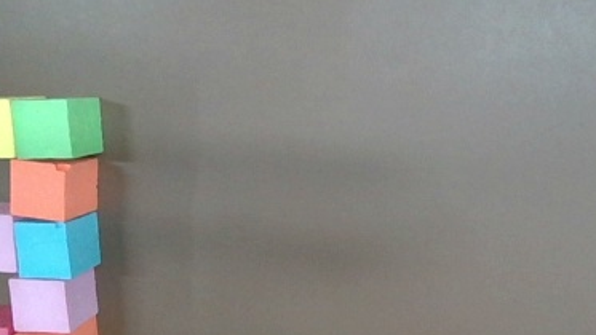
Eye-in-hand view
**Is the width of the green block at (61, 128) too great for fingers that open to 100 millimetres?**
Nope

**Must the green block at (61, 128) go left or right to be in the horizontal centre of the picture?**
right

